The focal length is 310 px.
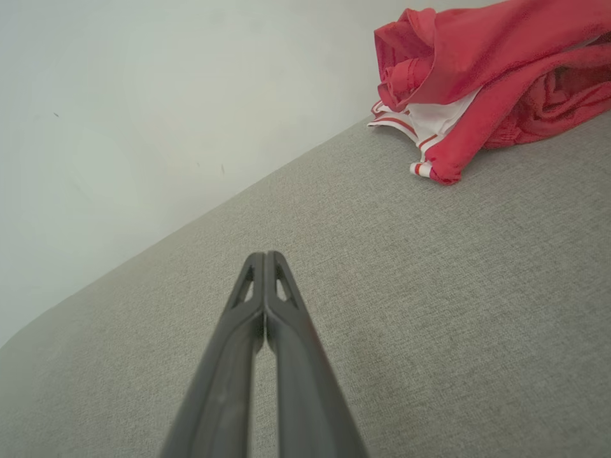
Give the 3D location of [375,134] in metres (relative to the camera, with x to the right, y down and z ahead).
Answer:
(0.078, -0.107, 0.373)

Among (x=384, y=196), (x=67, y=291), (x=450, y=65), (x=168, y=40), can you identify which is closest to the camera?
(x=450, y=65)

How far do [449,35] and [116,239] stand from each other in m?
0.690

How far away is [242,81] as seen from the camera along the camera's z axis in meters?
0.548

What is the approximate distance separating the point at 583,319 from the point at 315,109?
0.522m

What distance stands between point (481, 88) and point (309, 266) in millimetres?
174

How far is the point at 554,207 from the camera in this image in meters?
0.195

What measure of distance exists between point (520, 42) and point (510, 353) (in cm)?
19.9

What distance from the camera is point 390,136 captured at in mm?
351

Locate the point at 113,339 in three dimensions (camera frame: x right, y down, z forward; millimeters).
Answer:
(-195, 111, 292)

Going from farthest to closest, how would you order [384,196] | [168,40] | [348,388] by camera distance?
[168,40], [384,196], [348,388]

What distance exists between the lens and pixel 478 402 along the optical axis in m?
0.138

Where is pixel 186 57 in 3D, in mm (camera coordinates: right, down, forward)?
(-198, -284, 519)

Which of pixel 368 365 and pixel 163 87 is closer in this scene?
pixel 368 365

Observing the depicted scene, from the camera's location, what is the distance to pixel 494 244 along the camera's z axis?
7.59 inches

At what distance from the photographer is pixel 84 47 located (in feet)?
1.606

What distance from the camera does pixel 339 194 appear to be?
30.5 centimetres

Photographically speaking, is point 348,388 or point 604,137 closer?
point 348,388

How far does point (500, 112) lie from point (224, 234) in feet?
0.900

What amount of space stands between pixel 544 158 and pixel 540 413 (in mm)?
170

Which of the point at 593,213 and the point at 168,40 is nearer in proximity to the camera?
the point at 593,213

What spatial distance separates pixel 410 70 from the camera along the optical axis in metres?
0.264

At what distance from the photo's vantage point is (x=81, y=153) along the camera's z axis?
1.853 feet
